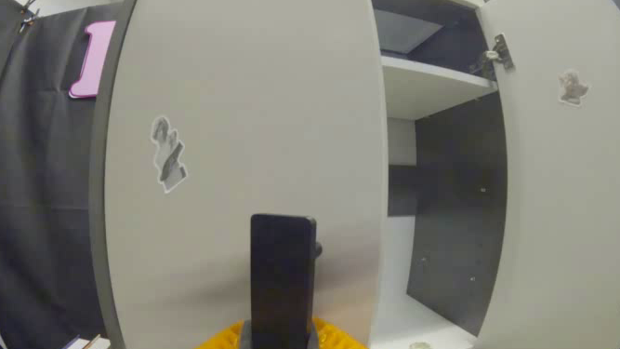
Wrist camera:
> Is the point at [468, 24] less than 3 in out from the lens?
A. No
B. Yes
A
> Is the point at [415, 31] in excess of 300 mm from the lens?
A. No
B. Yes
A
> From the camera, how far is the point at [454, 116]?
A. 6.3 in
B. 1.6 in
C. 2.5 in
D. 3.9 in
A
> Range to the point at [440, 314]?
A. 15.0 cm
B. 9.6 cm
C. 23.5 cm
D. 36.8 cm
A
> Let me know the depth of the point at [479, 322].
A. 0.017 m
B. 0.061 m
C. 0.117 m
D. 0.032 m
C
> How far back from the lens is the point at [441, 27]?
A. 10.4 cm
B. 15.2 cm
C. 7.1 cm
B
